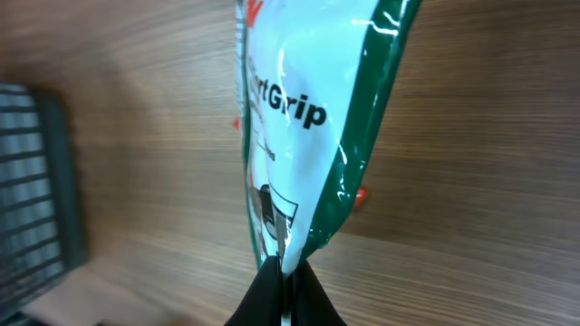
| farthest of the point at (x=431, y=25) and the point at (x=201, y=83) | The point at (x=201, y=83). |
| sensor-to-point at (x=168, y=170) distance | 39cm. |
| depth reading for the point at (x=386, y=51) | 6cm. |
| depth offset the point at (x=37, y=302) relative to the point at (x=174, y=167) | 27cm. |
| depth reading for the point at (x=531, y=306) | 24cm. |
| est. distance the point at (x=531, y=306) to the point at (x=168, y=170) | 41cm. |
